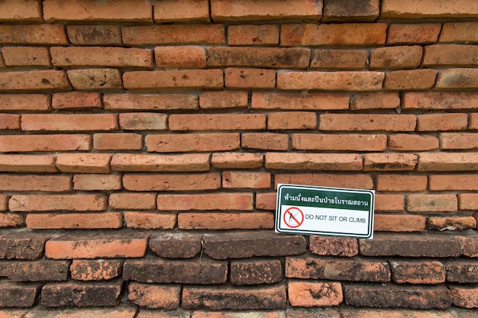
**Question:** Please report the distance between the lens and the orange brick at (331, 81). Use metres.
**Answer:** 0.832 m.

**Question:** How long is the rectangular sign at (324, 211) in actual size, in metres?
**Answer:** 0.278 m.

